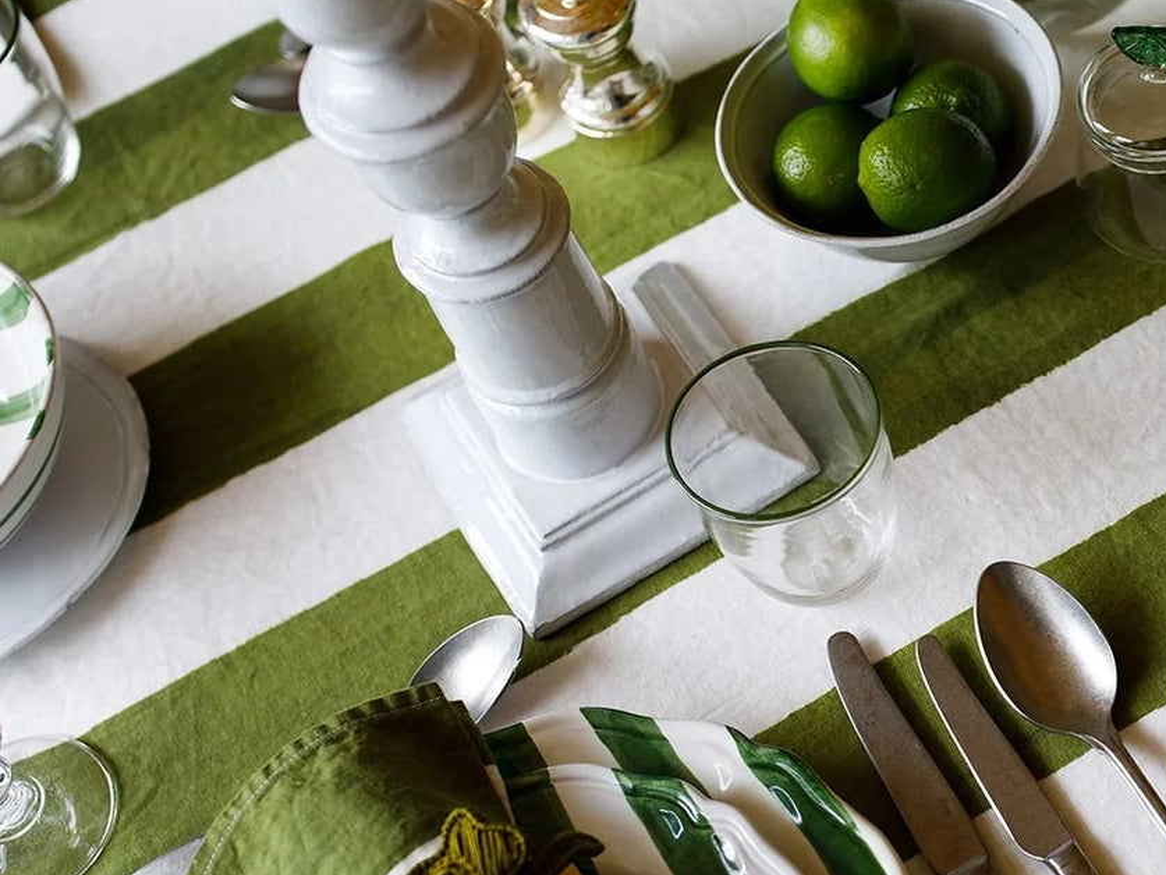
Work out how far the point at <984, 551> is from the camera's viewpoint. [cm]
93.1

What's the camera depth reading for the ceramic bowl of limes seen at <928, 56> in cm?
99.9

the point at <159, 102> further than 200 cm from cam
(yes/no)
No.

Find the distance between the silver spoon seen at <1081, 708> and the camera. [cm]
87.3

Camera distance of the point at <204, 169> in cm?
111.0

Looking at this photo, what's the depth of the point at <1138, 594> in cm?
90.4

